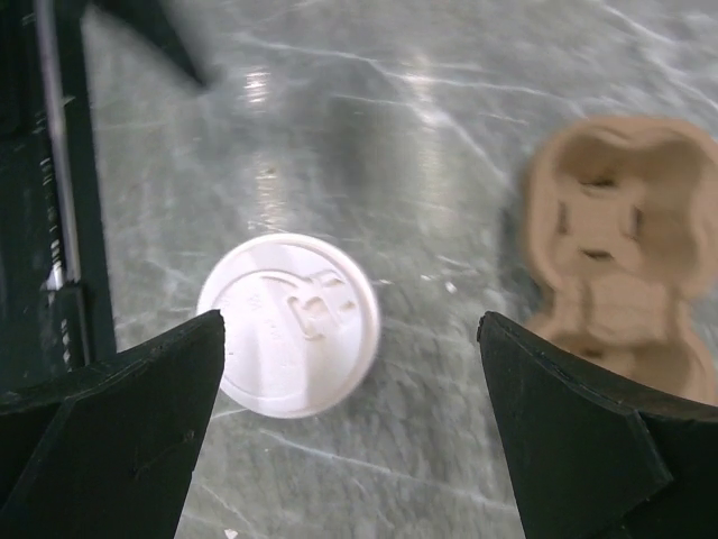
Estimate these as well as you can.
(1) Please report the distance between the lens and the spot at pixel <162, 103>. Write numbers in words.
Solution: Three hundred thirty-four millimetres.
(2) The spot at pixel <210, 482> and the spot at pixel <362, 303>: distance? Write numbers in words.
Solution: Two hundred twenty-three millimetres.
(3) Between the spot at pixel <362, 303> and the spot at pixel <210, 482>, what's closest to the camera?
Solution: The spot at pixel <362, 303>.
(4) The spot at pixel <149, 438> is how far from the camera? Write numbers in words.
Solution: Ninety-nine millimetres.
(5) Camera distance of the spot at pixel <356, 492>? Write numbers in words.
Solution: Three hundred nineteen millimetres.
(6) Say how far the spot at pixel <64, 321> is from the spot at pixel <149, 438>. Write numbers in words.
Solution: Three hundred two millimetres.
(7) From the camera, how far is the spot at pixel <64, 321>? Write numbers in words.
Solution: Three hundred thirty-seven millimetres.
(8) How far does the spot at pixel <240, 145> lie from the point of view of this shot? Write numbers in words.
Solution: Three hundred twenty-nine millimetres.
